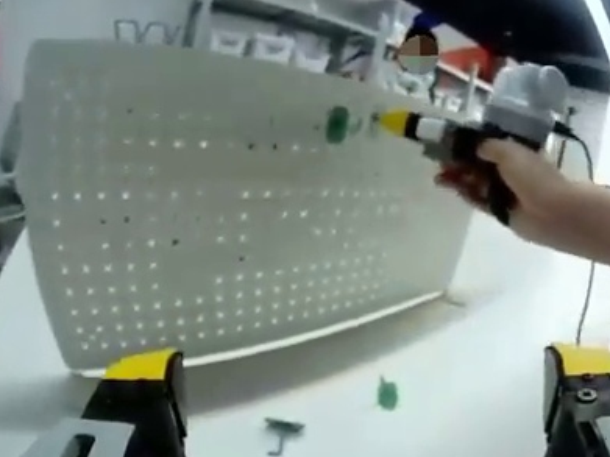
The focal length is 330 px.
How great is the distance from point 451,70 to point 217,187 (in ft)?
11.931

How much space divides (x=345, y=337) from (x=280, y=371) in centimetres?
13.2

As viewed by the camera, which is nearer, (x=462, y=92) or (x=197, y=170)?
(x=197, y=170)

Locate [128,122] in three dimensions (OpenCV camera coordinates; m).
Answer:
(-0.165, -0.090, 0.263)

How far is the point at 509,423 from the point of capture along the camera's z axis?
32.4 centimetres

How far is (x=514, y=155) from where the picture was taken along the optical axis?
8.97 inches

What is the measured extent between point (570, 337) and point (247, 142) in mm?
694

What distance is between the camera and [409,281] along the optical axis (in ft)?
1.899

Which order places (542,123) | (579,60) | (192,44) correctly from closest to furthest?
(542,123)
(192,44)
(579,60)

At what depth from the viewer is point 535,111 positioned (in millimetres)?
216

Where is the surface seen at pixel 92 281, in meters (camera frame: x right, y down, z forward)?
(-0.227, 0.060, 0.297)

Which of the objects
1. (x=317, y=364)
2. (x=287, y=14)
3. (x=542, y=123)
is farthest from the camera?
(x=287, y=14)

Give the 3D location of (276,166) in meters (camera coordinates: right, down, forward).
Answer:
(-0.031, -0.067, 0.358)

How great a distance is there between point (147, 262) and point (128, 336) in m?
0.102

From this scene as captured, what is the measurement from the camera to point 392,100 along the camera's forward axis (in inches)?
15.79

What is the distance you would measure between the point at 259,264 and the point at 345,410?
0.208 metres

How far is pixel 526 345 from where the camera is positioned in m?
0.485

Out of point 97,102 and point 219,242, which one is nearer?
point 97,102

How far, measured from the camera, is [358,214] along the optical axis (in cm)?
44.5

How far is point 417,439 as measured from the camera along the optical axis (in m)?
0.319

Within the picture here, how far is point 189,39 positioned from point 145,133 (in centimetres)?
249.7

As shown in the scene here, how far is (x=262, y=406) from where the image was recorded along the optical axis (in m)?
0.357

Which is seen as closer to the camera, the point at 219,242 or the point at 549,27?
the point at 219,242
